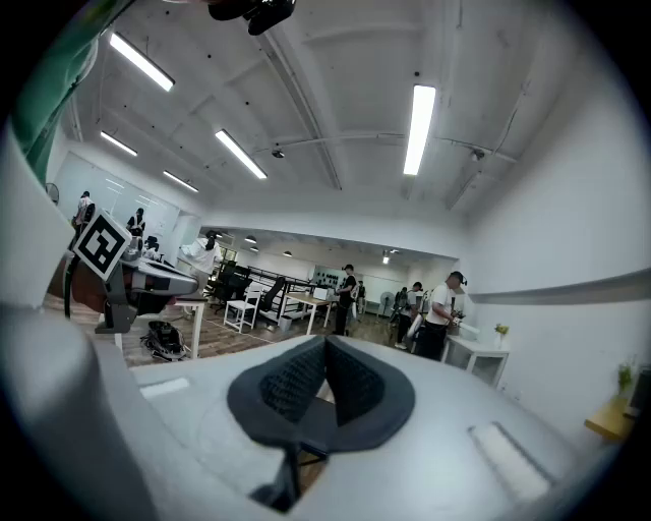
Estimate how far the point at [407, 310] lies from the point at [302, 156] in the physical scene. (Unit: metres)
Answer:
4.31 metres.
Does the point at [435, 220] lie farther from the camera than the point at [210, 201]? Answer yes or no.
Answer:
No.
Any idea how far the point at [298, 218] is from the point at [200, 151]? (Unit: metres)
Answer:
3.24 metres.
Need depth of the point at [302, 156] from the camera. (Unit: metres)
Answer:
2.84 metres.
